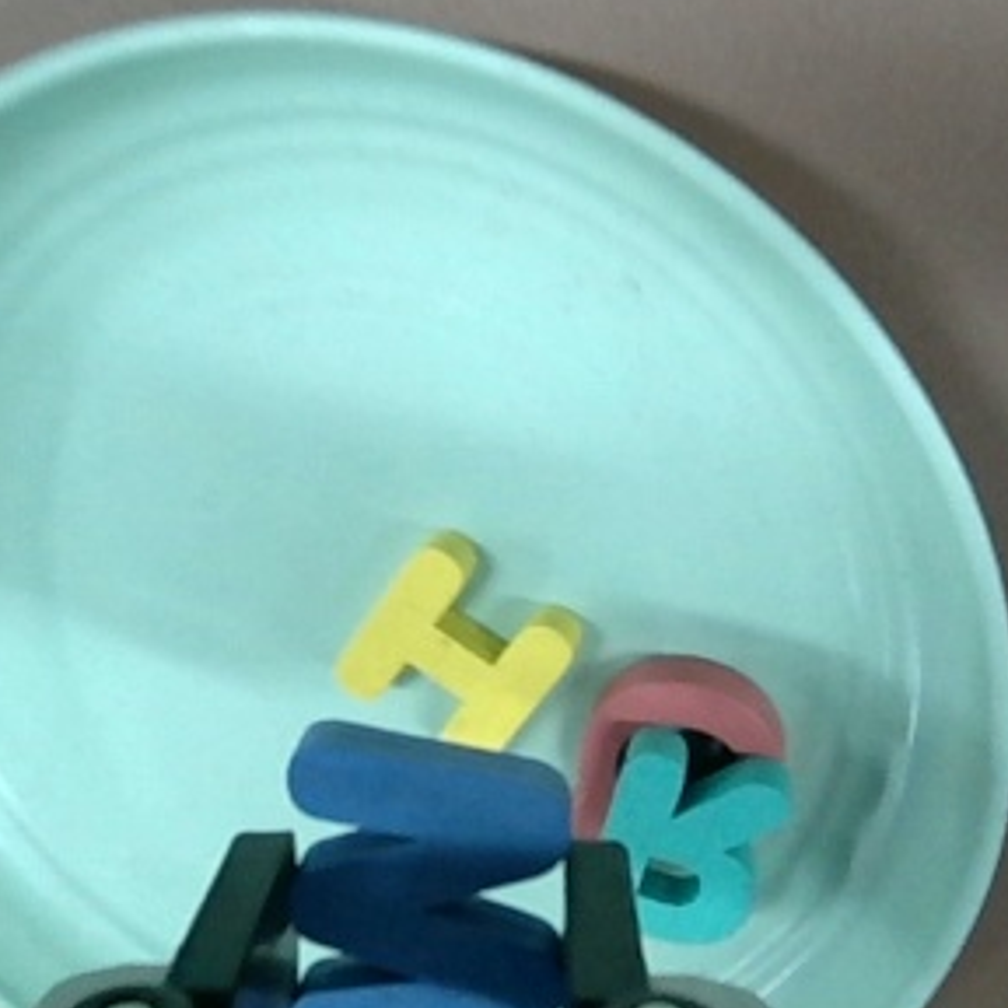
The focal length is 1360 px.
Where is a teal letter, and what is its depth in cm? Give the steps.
Position in the image: (701, 841)
Endpoints: (610, 818), (754, 862)
Span in the image = sqrt((754 - 610)**2 + (862 - 818)**2) = 151 px
Actual span ~ 2.3 cm
Depth = focal length * actual span / span in the image = 1360 * 2.3 / 151 = 20.7 cm
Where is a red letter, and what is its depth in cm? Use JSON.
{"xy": [673, 708], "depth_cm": 20.8}
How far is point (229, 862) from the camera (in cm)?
15.1
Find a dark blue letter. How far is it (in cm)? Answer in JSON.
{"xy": [425, 880], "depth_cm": 14.9}
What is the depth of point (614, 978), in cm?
12.7
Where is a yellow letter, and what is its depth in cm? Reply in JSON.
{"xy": [460, 642], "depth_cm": 21.2}
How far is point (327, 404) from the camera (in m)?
0.214
